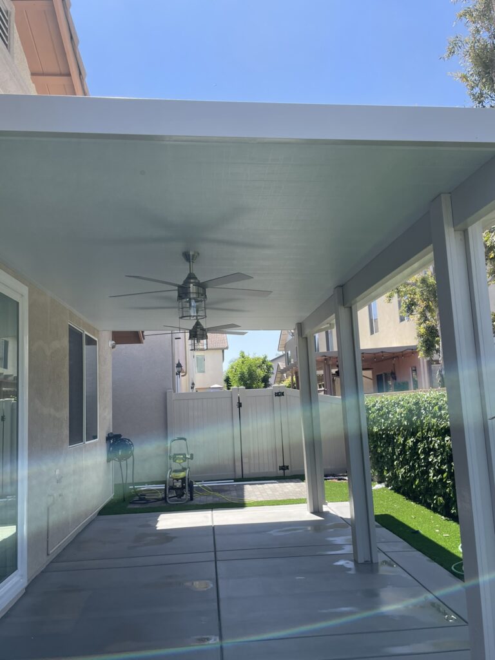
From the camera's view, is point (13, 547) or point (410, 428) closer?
point (13, 547)

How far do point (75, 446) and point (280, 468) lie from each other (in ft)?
16.9

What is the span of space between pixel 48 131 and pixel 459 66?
1126 cm

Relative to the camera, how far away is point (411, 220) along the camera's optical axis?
380 cm

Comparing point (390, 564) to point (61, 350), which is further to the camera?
point (61, 350)

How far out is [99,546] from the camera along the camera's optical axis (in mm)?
6293

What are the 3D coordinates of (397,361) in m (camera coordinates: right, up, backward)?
(5.19, -1.10, -18.67)

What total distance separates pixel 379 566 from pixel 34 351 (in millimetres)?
3957

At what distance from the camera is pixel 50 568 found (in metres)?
5.48

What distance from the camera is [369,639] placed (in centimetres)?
366

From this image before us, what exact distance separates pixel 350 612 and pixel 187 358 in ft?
64.7

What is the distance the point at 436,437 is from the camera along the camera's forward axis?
6789 millimetres

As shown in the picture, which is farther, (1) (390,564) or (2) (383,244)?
(1) (390,564)

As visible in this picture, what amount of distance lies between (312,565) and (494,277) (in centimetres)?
624

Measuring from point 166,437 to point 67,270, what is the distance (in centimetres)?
678

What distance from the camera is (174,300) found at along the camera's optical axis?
656cm

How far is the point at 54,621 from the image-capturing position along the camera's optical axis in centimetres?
415

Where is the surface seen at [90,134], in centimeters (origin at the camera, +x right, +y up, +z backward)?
(-72, 90, -248)

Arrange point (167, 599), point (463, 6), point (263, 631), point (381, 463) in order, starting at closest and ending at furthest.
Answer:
point (263, 631) < point (167, 599) < point (381, 463) < point (463, 6)

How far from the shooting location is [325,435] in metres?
11.2

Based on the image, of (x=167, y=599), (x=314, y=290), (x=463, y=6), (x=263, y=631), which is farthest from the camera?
(x=463, y=6)

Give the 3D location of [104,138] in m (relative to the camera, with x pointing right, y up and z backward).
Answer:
(-0.67, 0.90, -2.53)

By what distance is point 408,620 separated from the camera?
3902mm
